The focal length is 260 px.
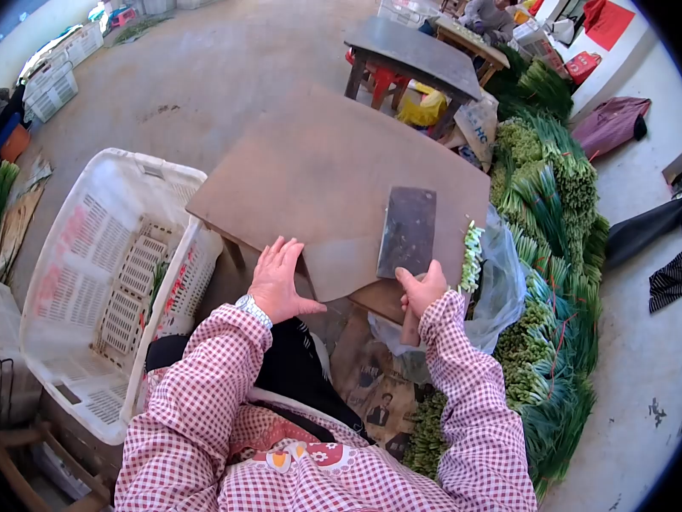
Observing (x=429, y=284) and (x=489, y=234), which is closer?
(x=429, y=284)

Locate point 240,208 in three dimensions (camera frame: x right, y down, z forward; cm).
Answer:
(-18.1, -8.7, 44.5)

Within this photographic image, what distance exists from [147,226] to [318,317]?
2.367ft

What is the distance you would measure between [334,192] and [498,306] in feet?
2.011

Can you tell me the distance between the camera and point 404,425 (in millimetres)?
751

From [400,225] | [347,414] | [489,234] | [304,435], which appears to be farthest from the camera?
[489,234]

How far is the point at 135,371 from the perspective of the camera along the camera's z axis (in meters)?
0.359

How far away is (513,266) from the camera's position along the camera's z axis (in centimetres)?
64.1

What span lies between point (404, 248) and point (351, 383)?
53.2 centimetres

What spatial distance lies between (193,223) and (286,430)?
0.426 meters

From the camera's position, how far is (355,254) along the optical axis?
45.3 cm

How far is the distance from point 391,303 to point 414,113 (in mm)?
1082

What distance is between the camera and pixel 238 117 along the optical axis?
958mm

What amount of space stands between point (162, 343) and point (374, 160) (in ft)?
1.870

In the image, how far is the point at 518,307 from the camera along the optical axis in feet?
1.945

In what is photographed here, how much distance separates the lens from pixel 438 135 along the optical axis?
1071 mm

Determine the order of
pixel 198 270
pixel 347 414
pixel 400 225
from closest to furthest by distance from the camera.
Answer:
pixel 347 414, pixel 400 225, pixel 198 270

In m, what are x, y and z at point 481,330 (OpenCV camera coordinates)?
(0.406, 0.210, 0.653)

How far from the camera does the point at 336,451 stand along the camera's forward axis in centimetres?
26.7

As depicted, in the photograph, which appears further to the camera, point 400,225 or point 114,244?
point 114,244

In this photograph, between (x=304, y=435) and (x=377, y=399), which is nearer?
(x=304, y=435)

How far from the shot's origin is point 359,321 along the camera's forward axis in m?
0.846

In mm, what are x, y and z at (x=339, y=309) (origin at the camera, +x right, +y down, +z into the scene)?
(-3, 176, 852)
